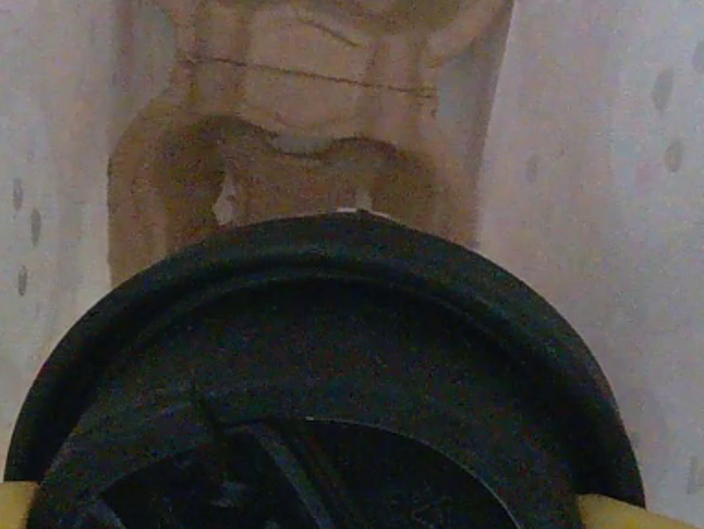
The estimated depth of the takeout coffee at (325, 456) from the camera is 0.075 m.
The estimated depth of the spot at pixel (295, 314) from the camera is 0.080 m.
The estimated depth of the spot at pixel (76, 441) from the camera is 0.072 m.
